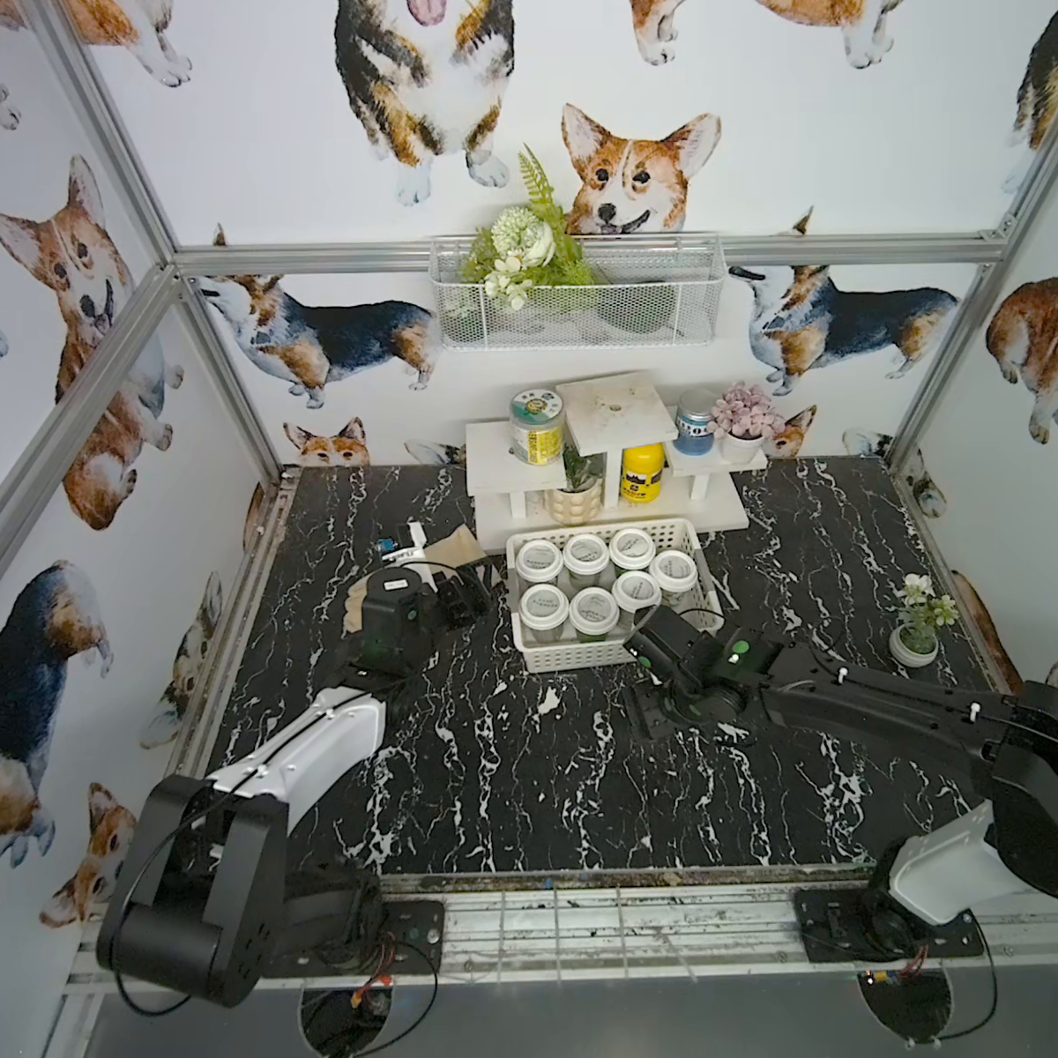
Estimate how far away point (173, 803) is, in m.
0.44
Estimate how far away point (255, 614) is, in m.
1.04
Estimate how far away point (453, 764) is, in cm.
88.4
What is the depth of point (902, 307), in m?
1.05
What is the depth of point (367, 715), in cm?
60.1
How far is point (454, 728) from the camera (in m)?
0.92
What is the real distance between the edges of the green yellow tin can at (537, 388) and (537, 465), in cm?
11.6
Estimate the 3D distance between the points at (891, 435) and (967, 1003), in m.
0.89
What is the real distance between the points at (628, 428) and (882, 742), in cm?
57.8
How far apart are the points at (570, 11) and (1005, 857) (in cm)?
92.0
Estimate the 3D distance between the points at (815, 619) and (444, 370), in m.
0.73
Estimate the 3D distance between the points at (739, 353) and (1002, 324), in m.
0.39
